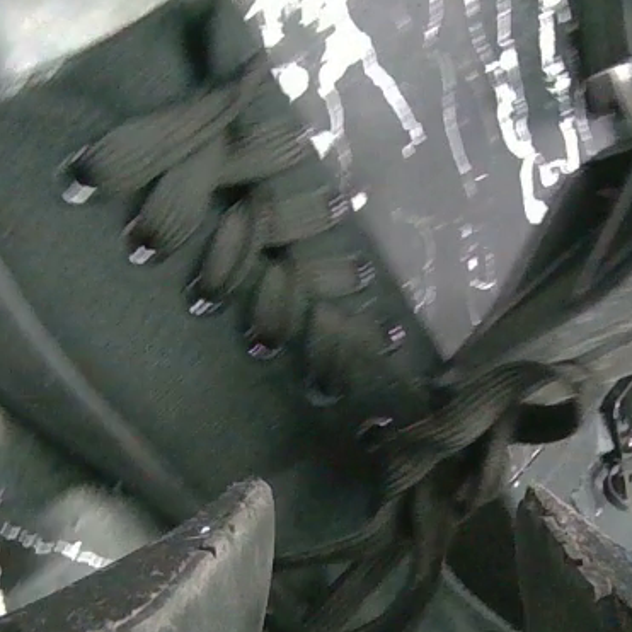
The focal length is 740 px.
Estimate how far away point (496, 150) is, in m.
0.313
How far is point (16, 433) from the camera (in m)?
0.161
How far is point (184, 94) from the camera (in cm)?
14.2
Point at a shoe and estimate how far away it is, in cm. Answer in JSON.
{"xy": [67, 160], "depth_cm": 12.8}
